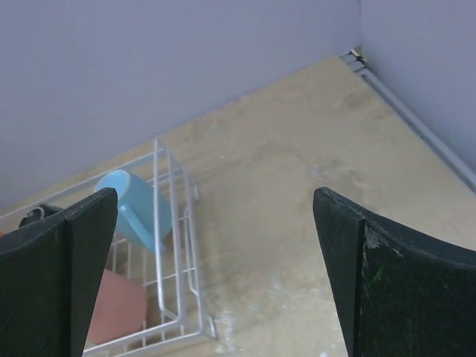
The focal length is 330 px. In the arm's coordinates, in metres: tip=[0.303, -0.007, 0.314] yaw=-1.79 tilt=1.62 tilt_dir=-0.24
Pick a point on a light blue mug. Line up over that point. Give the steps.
Light blue mug: pixel (136, 193)
Spot straight below the gripper: (323, 347)
Gap right in the picture ~ -0.185 m
Gap up in the picture ~ 0.169 m
Picture right, in the arm's axes = (cos(yaw), sin(yaw)) = (cos(-1.79), sin(-1.79)) = (-0.217, -0.976)
Picture up, in the arm's axes = (-sin(yaw), cos(yaw)) = (0.976, -0.217)
Move = gap right * picture right + gap up * picture up = -0.185 * (-0.217, -0.976) + 0.169 * (0.976, -0.217) = (0.205, 0.144) m
Goal = tip + move = (0.303, -0.007) + (0.205, 0.144) = (0.508, 0.137) m
Length of the move = sqrt(0.205**2 + 0.144**2) = 0.251 m
Lined up before moving (within 0.02 m)? 0.251 >= 0.02, so no
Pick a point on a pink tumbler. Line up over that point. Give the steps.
Pink tumbler: pixel (119, 315)
Spot straight below the gripper: (323, 347)
Gap right in the picture ~ -0.212 m
Gap up in the picture ~ 0.033 m
Picture right, in the arm's axes = (cos(yaw), sin(yaw)) = (cos(-1.79), sin(-1.79)) = (-0.217, -0.976)
Picture up, in the arm's axes = (-sin(yaw), cos(yaw)) = (0.976, -0.217)
Move = gap right * picture right + gap up * picture up = -0.212 * (-0.217, -0.976) + 0.033 * (0.976, -0.217) = (0.078, 0.200) m
Goal = tip + move = (0.303, -0.007) + (0.078, 0.200) = (0.381, 0.193) m
Length of the move = sqrt(0.078**2 + 0.200**2) = 0.215 m
Lined up before moving (within 0.02 m)? 0.215 >= 0.02, so no
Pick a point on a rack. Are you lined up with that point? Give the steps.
Rack: pixel (179, 317)
Spot straight below the gripper: (323, 347)
Gap right in the picture ~ -0.125 m
Gap up in the picture ~ 0.016 m
Picture right, in the arm's axes = (cos(yaw), sin(yaw)) = (cos(-1.79), sin(-1.79)) = (-0.217, -0.976)
Picture up, in the arm's axes = (-sin(yaw), cos(yaw)) = (0.976, -0.217)
Move = gap right * picture right + gap up * picture up = -0.125 * (-0.217, -0.976) + 0.016 * (0.976, -0.217) = (0.043, 0.119) m
Goal = tip + move = (0.303, -0.007) + (0.043, 0.119) = (0.346, 0.112) m
Length of the move = sqrt(0.043**2 + 0.119**2) = 0.127 m
Lined up (within 0.02 m)? 0.127 >= 0.02, so no
